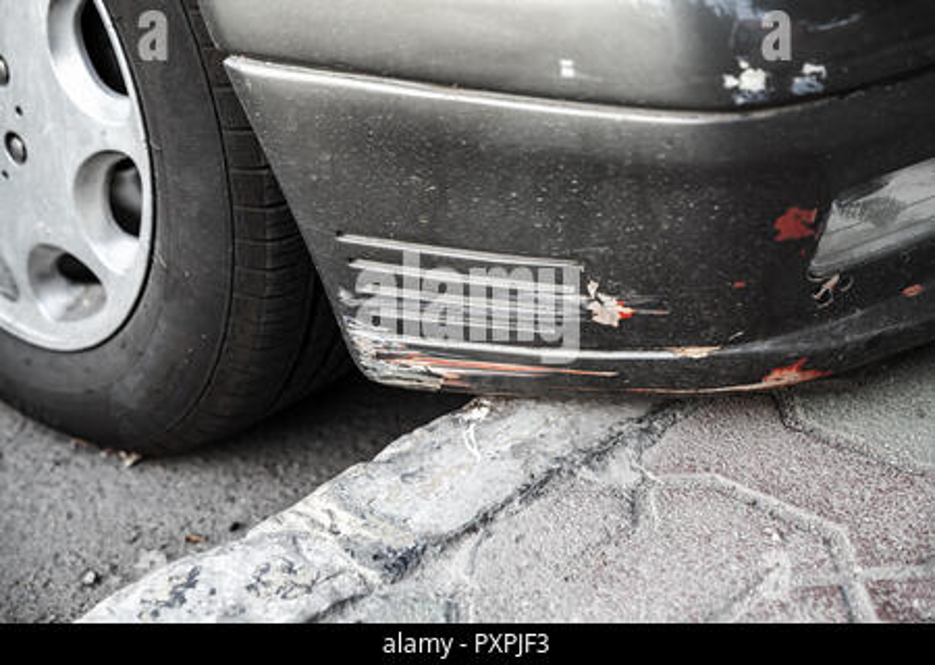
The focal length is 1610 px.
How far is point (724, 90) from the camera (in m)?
1.220
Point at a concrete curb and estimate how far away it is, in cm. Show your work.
Location: (385, 516)
Opposite edges: (82, 620), (651, 404)
Span in the image = sqrt((651 - 82)^2 + (620 - 404)^2) = 609 px
True span: about 52.0 cm
Depth = focal length * true span / span in the image = 1610 * 52.0 / 609 = 137.5 cm
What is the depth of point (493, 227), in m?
1.311
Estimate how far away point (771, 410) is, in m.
1.497
